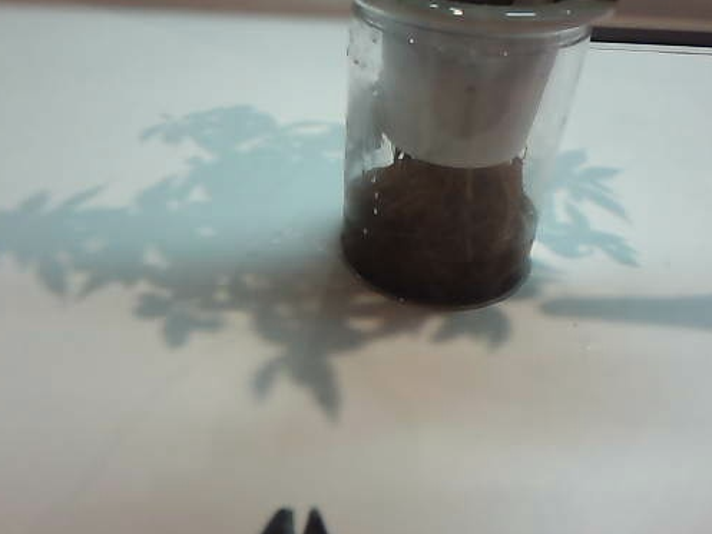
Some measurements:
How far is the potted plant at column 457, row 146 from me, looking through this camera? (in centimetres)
The depth is 28.0 centimetres.
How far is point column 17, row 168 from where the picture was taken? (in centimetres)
Around 40.4 centimetres.
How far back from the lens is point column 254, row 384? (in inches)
Roughly 10.9 inches.
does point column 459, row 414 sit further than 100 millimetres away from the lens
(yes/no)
Yes.
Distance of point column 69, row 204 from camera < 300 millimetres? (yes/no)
No.
